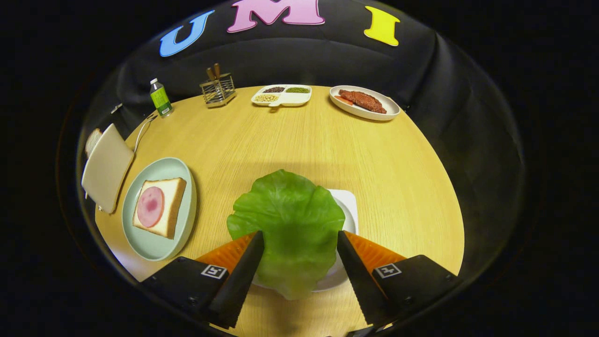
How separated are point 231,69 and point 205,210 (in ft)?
2.01

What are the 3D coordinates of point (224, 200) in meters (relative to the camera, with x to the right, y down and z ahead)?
(-0.111, 0.041, 0.195)

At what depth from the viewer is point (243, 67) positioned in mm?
423

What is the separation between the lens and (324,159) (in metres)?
0.24

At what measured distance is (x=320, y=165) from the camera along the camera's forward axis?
0.771 ft

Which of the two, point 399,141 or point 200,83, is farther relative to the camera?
point 200,83

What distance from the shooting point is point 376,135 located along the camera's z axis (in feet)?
0.94

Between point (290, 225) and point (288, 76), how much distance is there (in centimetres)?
60.3

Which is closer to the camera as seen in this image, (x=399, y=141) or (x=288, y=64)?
(x=399, y=141)

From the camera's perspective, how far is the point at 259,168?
231 millimetres

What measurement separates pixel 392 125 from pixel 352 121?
0.11m

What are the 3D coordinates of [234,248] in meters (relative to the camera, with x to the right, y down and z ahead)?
(-0.057, 0.070, 0.104)

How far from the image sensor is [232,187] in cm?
20.8

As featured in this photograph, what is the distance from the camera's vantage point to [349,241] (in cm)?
11.9

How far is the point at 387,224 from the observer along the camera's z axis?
0.568ft

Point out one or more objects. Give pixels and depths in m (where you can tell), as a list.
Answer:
- square bread slice (171, 206)
- broad green lettuce leaf (288, 229): 0.142 m
- cream toaster (107, 168)
- white square tray (347, 206): 0.182 m
- pale green oval plate (182, 175): 0.195 m

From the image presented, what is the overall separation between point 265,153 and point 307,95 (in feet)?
0.81

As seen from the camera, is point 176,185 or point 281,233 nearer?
point 281,233
